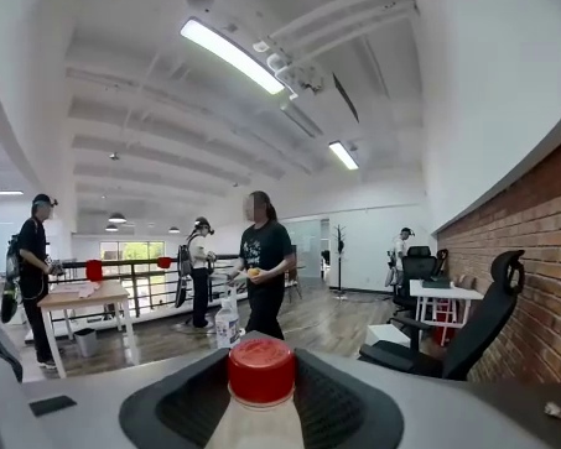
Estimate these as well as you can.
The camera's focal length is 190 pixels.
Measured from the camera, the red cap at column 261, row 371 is seven centimetres away.
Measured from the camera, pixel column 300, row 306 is three hundred fifty centimetres away.
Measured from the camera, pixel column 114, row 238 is five hundred seven centimetres away.
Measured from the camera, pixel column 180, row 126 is three hundred forty-one centimetres away.
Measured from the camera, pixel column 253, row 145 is four hundred forty-five centimetres away.
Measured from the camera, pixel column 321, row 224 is five hundred thirty-three centimetres away.
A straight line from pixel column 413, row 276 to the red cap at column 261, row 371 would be three hundred eleven centimetres long.
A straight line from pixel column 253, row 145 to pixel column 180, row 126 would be one hundred seventy-one centimetres long.
